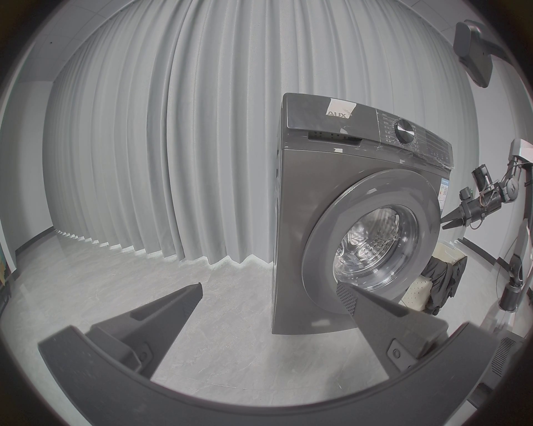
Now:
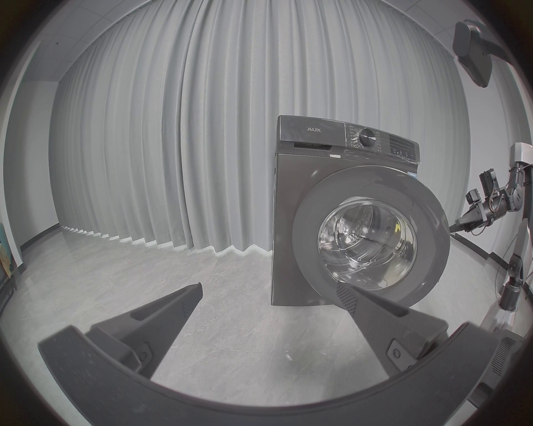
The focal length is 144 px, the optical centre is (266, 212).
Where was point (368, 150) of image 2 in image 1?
[405, 148]
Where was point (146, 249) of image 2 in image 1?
[135, 258]
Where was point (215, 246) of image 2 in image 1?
[209, 257]
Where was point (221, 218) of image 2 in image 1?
[214, 226]
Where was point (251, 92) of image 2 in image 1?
[248, 80]
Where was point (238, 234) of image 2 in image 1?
[233, 244]
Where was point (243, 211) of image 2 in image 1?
[240, 218]
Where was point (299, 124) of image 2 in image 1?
[316, 105]
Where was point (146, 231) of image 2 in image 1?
[135, 238]
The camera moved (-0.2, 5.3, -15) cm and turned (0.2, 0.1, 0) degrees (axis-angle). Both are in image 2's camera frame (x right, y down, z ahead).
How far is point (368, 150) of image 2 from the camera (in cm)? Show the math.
Same point in image 1: (405, 148)
Lens distortion: too large to triangulate
Depth by eye: about 39.5 cm
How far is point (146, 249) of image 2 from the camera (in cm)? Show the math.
Same point in image 1: (135, 258)
Lens distortion: too large to triangulate
Depth by eye: about 106.6 cm
